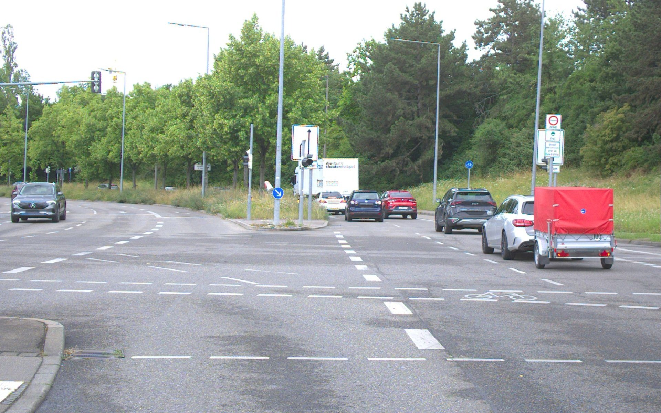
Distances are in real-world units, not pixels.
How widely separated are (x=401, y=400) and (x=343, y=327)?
4.12 m

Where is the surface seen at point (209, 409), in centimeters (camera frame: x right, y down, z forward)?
(-80, 140, 800)

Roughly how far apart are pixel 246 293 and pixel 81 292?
2287 mm

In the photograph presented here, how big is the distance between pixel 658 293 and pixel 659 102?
55967mm

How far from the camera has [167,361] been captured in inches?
397

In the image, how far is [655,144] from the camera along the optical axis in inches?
2806

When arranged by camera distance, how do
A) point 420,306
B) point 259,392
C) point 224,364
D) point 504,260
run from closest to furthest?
point 259,392 < point 224,364 < point 420,306 < point 504,260

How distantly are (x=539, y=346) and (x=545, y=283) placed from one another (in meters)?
8.35

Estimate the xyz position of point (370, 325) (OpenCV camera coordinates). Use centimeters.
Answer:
(46, 133, 1288)

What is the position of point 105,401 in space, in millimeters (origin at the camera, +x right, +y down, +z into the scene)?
(-1567, 1392, 8277)

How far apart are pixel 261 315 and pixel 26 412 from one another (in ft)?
20.2

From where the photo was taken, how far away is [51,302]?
48.5ft

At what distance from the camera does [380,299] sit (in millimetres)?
16055

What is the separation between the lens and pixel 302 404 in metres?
8.22

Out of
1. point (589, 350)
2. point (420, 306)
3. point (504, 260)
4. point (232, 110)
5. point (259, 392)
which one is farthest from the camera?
point (232, 110)

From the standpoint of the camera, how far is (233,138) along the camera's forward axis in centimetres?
6164

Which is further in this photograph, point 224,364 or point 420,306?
point 420,306

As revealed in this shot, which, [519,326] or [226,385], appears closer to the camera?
[226,385]

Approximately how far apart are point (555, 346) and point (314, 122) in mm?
49946

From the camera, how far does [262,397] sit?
849 cm

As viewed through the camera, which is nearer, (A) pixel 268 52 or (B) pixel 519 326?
(B) pixel 519 326

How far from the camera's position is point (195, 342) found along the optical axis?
445 inches

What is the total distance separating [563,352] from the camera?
1099 centimetres
